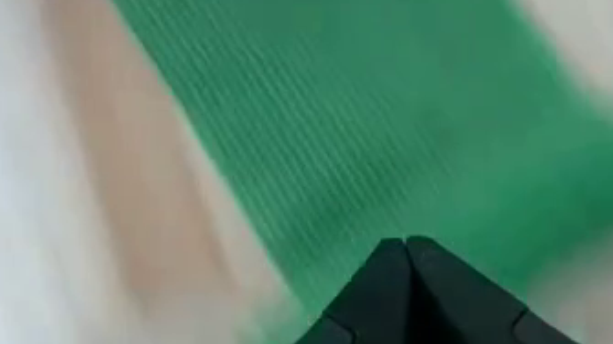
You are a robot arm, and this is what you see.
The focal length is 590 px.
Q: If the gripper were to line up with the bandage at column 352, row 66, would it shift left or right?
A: left
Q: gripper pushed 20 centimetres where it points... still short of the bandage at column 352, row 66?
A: No.
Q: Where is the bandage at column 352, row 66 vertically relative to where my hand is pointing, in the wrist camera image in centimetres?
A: up by 2.2
